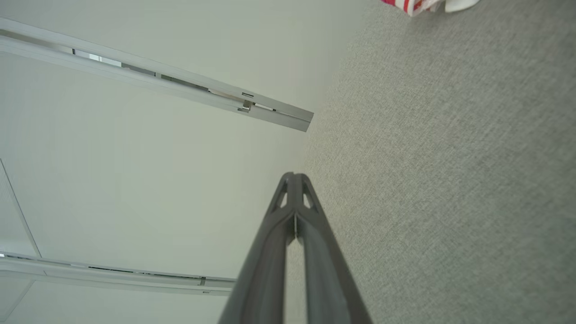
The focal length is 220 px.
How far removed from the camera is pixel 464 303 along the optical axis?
0.394 ft

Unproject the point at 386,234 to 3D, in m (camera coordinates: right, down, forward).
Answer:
(0.082, 0.062, 0.182)

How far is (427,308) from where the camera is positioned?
138mm

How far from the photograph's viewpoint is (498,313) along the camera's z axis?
105 millimetres

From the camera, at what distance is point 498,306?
0.10 metres

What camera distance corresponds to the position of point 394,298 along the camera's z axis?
0.16 meters

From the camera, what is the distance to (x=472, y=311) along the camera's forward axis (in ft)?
0.38

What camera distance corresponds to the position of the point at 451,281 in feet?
0.42

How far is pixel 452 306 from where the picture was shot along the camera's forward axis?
0.412 feet

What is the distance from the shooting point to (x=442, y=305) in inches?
5.15
